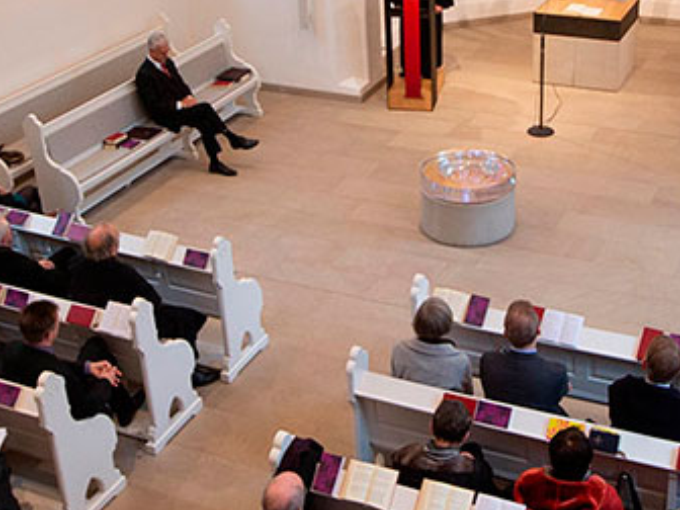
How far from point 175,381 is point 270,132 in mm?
4626

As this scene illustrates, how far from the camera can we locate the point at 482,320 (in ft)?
18.2

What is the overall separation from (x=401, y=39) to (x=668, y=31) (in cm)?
351

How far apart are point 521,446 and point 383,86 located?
703cm

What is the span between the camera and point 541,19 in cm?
1019

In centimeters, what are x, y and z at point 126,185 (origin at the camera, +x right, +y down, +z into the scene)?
(-168, -55, 905)

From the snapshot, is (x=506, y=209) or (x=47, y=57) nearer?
(x=506, y=209)

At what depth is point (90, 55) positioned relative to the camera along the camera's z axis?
988 cm

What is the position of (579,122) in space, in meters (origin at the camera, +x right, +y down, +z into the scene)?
(2.17, -1.19, 10.15)

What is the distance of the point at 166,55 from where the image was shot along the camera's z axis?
30.3ft

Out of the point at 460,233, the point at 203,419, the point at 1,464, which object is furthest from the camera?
the point at 460,233

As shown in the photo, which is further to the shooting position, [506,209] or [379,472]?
[506,209]

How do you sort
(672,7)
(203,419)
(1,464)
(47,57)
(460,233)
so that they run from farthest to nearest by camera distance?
(672,7), (47,57), (460,233), (203,419), (1,464)

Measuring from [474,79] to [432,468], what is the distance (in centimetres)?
746

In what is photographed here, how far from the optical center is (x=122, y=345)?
19.0 feet

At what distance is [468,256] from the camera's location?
25.8 ft

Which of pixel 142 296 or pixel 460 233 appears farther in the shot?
pixel 460 233

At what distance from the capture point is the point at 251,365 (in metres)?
6.66

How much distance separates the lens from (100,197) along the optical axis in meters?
8.74

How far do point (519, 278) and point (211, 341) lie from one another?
6.94ft

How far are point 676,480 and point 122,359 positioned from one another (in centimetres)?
287

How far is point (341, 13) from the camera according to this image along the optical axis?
10689 mm

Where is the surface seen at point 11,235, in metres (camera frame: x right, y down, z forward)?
(-1.87, -0.11, 6.54)
